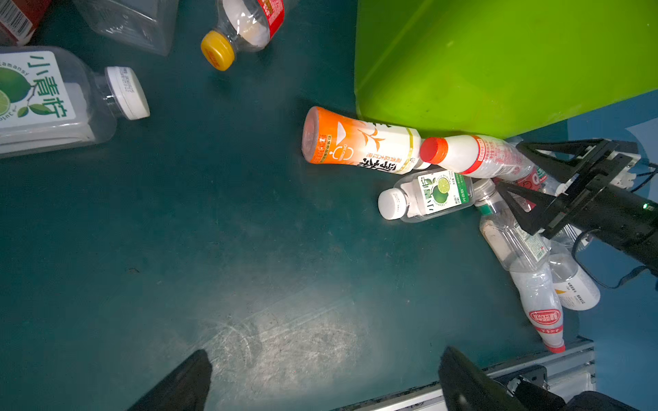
the lime bottle @ (62, 104) approach depth from the gripper tips (mm): 145
jaws-to-yellow cap translation (mm; use signs: + is right and down and forward): -103, -132, 216
the lime bottle @ (62, 104) lateral side vs the fingertips: left
